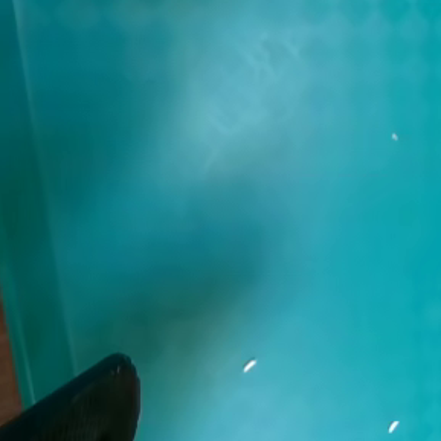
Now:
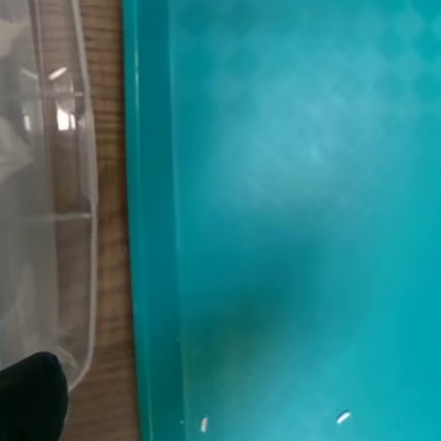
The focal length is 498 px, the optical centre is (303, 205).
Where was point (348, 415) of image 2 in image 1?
[254, 364]
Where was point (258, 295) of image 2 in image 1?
[143, 244]
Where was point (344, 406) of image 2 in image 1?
[249, 355]
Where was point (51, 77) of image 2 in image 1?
out of view
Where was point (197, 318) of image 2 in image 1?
[77, 273]
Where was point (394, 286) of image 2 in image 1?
[292, 226]
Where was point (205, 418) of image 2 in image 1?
hidden
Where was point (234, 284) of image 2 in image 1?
[114, 235]
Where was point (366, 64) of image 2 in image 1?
out of view
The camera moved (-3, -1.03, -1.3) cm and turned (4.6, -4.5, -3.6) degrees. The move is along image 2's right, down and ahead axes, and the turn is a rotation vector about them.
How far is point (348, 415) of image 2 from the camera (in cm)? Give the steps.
Same point in image 1: (254, 364)
Lens distortion: small
Without the rotation = (254, 364) rotated by (-4.6, 4.5, 3.6) degrees = (281, 406)
Parallax in x = 281 − 348 = -67 px
Pixels from centre = 281 − 303 = -22 px
Depth = (focal length × move right − pixels from centre × move ahead) / parallax = (498 × (-3) − (-22) × (-1.3)) / (-67) = (-1494 − 28.6) / (-67) = -1522.6 / (-67) = 22.7 cm
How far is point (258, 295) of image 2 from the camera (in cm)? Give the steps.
Same point in image 1: (143, 244)
Lens distortion: small
Without the rotation = (143, 244) rotated by (-4.6, 4.5, 3.6) degrees = (181, 274)
Parallax in x = 181 − 258 = -77 px
Pixels from centre = 181 − 303 = -122 px
Depth = (focal length × move right − pixels from centre × move ahead) / parallax = (498 × (-3) − (-122) × (-1.3)) / (-77) = (-1494 − 158.6) / (-77) = -1652.6 / (-77) = 21.5 cm
